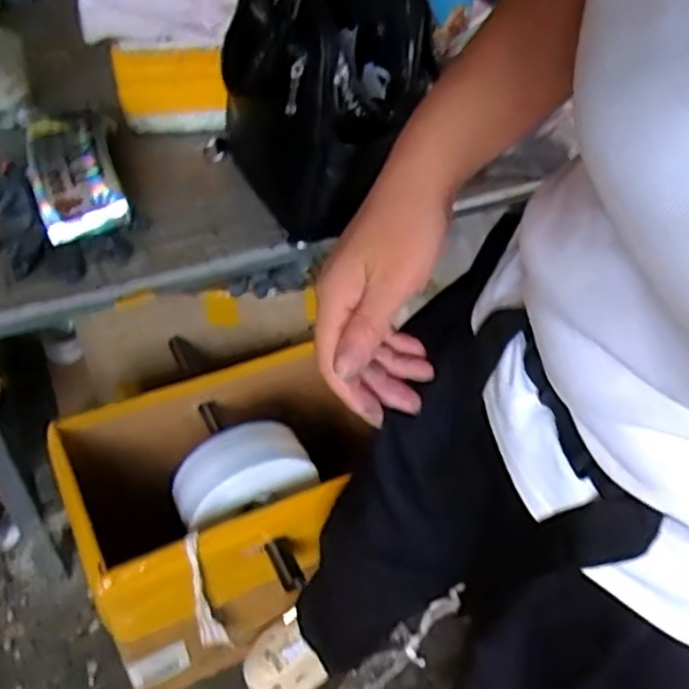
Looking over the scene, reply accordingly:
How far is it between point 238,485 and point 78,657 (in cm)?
44.7

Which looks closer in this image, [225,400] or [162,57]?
[162,57]

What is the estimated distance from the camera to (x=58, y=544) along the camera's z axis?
1150 millimetres

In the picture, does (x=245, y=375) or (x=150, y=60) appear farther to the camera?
(x=245, y=375)

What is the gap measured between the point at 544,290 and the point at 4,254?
0.50 metres

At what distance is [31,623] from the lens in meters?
1.16

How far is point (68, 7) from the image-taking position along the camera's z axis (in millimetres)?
1049

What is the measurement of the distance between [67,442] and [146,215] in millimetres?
428

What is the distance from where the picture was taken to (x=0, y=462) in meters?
1.02

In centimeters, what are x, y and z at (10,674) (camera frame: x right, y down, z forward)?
(-50.0, 49.6, 110.9)

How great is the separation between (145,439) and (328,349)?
735mm

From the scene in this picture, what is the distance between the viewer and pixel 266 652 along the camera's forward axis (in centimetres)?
105.0

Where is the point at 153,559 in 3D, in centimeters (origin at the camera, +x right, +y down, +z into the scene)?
(-22.4, 25.5, 85.8)

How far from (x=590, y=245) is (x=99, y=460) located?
85.0 centimetres

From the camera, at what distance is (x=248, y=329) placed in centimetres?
118.4

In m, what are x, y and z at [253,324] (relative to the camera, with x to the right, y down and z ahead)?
(-0.148, -0.034, 1.171)

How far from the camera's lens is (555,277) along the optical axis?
0.34 meters

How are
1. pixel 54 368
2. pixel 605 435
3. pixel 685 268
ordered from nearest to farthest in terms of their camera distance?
pixel 685 268 < pixel 605 435 < pixel 54 368

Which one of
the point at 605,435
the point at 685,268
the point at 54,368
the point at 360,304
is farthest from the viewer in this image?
the point at 54,368

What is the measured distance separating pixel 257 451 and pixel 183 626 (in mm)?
286

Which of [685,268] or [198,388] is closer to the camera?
[685,268]

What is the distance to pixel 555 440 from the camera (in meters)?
0.38

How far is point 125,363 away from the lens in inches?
45.75
